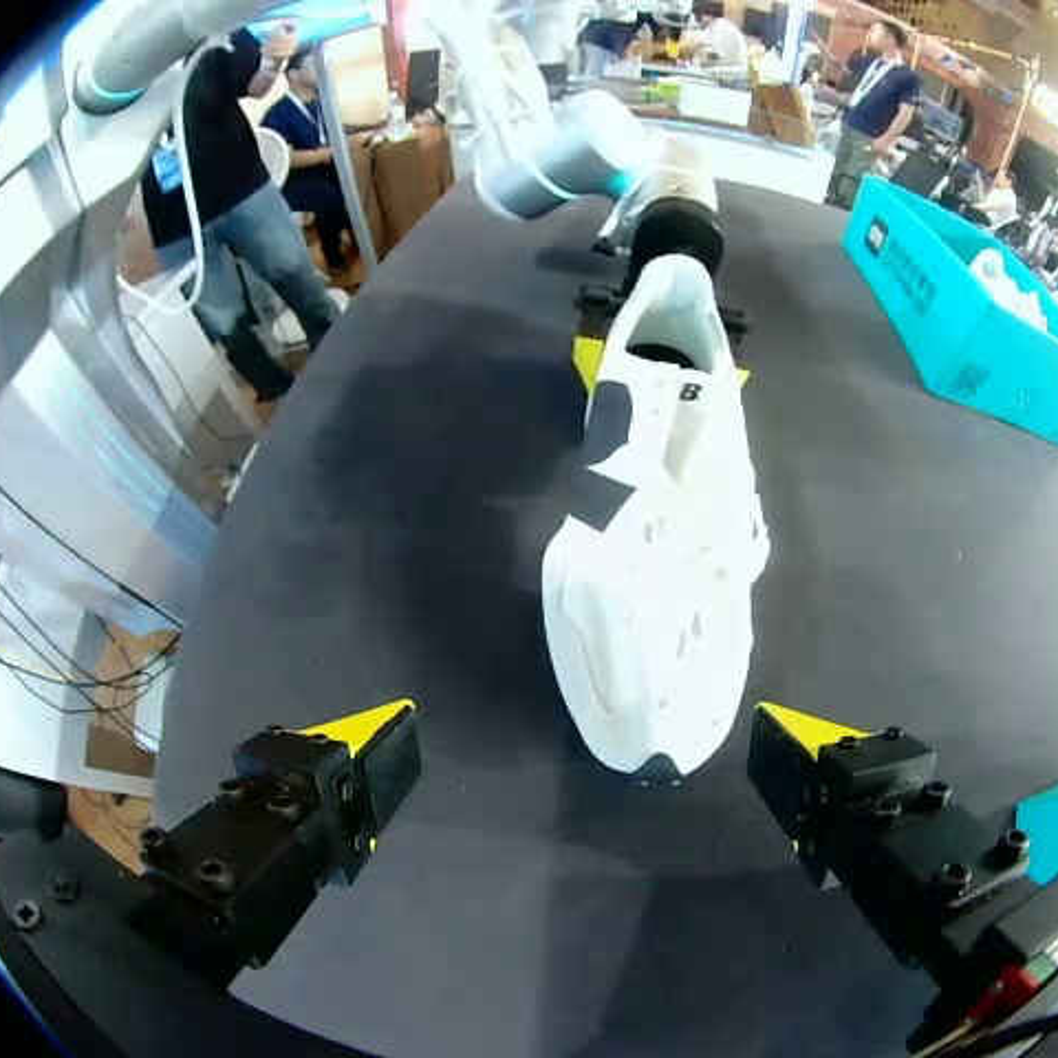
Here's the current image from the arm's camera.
To pick up the shoe located at (x=657, y=552), how wide is it across in mm? Reply in plain English.
Width-wise, the shoe located at (x=657, y=552) comes in at 97 mm.

What's the camera's distance to the shoe located at (x=657, y=552) in mm? Reply in plain English.
From the lens, the shoe located at (x=657, y=552) is about 201 mm away.

